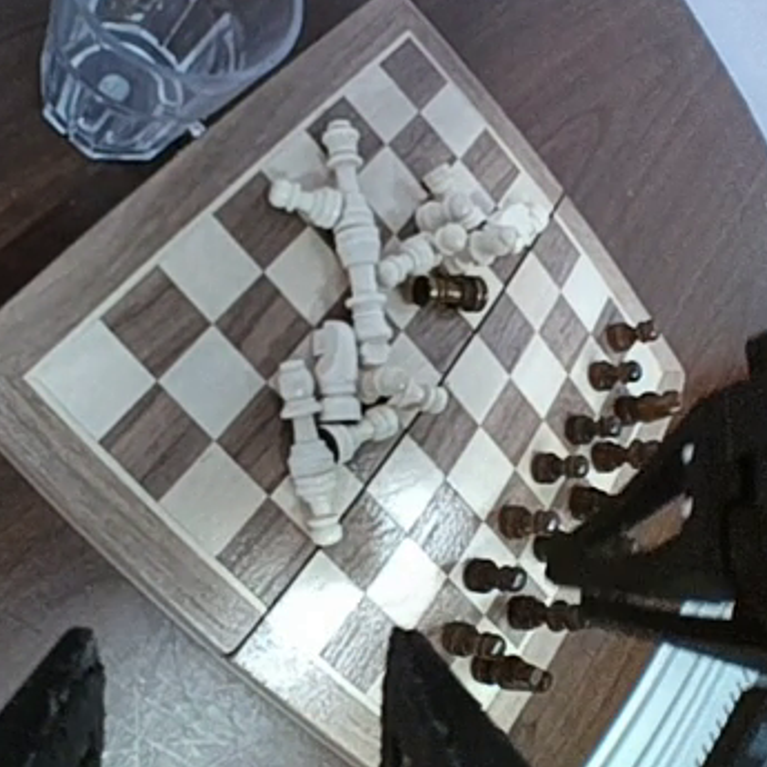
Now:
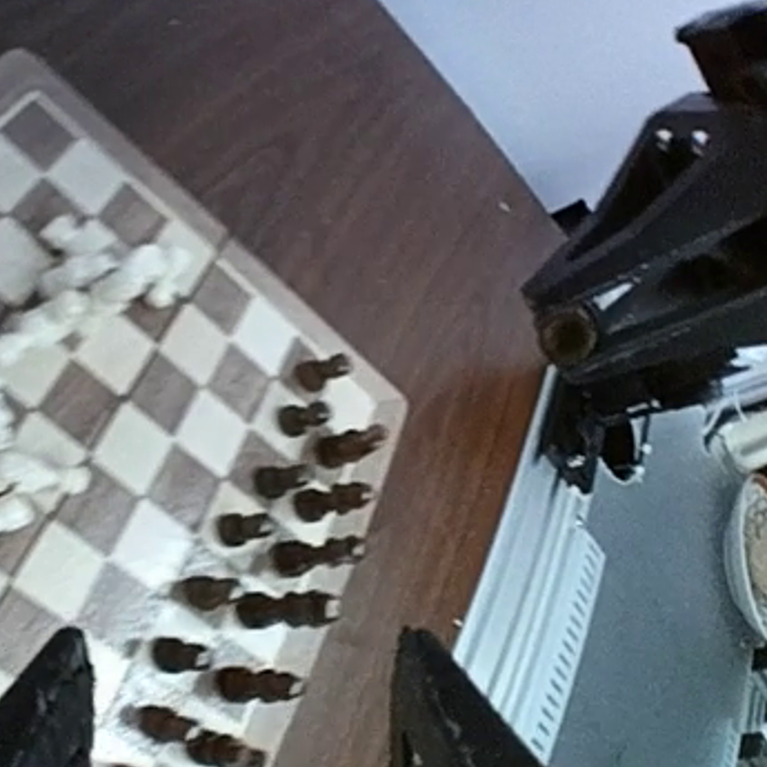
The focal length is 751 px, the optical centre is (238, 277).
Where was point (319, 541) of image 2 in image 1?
[611, 490]
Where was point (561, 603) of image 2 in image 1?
hidden
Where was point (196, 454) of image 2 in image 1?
[525, 393]
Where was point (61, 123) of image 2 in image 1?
[432, 65]
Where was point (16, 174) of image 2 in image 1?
[396, 107]
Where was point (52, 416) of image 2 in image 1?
[415, 339]
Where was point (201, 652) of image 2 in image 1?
[517, 574]
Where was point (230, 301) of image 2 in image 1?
[562, 255]
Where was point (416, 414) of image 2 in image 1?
[687, 388]
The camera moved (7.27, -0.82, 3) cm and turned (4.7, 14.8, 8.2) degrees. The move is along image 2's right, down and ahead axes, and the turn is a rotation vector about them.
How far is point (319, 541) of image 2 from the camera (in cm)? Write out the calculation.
Match in image 1: (611, 490)
Lens distortion: too large to triangulate
Depth ~ 34.1 cm
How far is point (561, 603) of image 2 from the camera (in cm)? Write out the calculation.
Match in image 1: hidden, so can't triangulate
Depth ~ 46.9 cm
